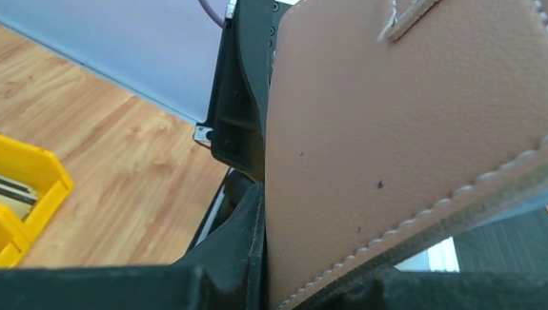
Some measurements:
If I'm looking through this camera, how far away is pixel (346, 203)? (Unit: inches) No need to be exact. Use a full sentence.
Relative to the camera, pixel (346, 203) sits at a depth of 3 in.
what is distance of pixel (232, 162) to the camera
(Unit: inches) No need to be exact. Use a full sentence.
Pixel (232, 162) is at a depth of 9 in.
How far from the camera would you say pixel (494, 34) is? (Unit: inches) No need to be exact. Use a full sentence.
In this image, the depth of pixel (494, 34) is roughly 2 in.
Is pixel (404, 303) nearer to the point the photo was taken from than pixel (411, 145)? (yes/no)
yes
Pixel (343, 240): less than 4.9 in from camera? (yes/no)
yes
